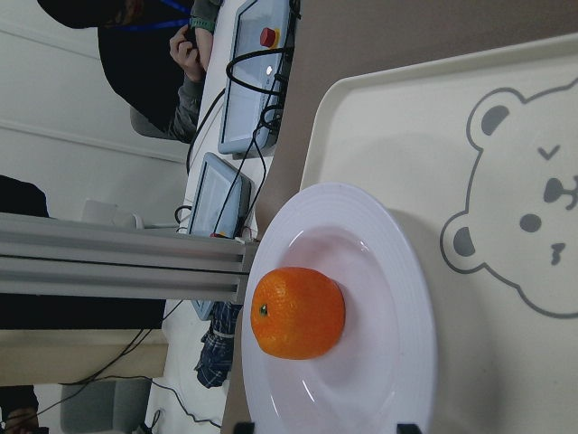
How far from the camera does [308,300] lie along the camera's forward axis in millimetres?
304

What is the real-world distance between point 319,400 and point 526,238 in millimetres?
191

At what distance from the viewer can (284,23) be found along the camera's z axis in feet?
1.86

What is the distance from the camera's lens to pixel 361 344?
0.990 ft

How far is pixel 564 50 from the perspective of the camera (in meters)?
0.24

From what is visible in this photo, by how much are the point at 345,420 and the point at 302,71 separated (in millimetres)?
341

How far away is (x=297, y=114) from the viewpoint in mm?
439

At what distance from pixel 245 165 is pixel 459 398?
19.81 inches

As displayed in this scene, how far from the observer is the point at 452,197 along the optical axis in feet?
0.90

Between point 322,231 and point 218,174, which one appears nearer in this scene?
point 322,231

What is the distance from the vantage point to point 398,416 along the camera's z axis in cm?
25.4

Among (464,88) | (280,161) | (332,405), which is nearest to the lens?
(464,88)

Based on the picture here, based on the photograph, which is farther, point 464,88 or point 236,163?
point 236,163

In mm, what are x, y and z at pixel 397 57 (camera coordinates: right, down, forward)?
(89, -131, 346)

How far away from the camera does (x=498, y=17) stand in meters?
0.28

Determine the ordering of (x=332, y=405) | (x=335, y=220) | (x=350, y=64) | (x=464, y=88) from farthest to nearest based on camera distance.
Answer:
(x=350, y=64)
(x=335, y=220)
(x=332, y=405)
(x=464, y=88)

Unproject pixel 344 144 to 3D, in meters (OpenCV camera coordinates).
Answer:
(0.048, -0.063, 0.369)

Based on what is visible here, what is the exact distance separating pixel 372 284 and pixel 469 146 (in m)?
0.12

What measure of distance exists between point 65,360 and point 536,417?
78.1cm

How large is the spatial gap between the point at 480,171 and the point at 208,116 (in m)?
0.74

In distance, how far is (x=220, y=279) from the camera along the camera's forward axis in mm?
464

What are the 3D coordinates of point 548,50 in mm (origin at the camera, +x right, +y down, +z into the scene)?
(152, -98, 245)

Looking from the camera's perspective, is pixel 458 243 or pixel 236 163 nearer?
pixel 458 243
